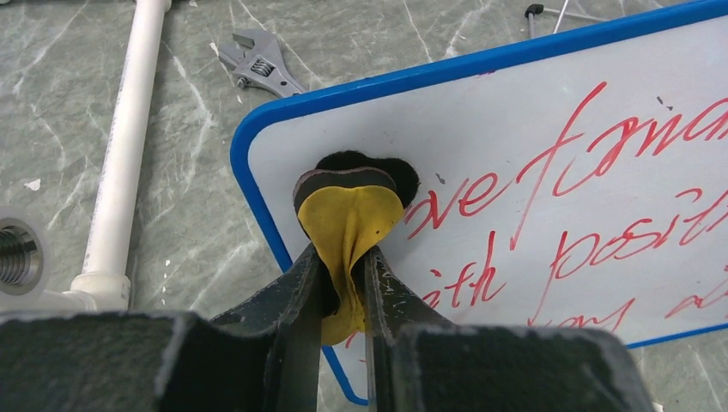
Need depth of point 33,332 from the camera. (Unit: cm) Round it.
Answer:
3
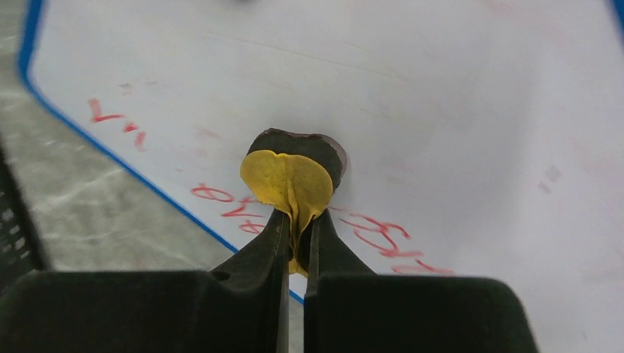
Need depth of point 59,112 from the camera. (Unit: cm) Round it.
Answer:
20
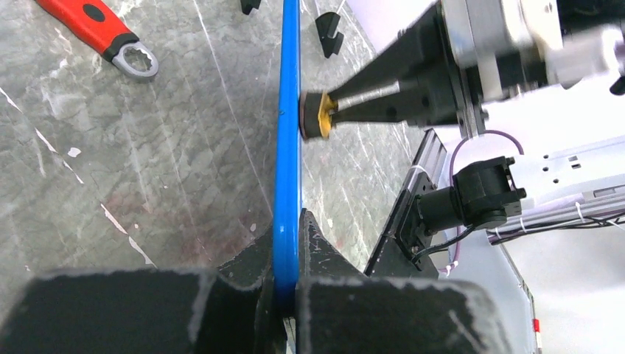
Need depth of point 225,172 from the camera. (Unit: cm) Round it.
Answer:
28
